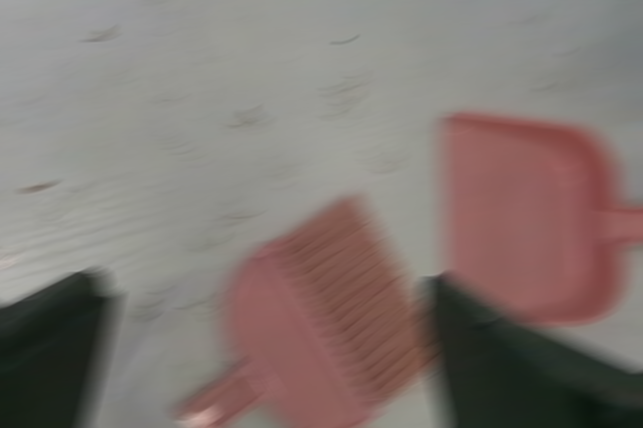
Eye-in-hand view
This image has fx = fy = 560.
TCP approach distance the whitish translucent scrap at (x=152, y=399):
3.2 centimetres.
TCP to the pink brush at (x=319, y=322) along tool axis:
8.1 centimetres.
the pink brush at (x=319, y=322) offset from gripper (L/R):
2.6 centimetres to the right.
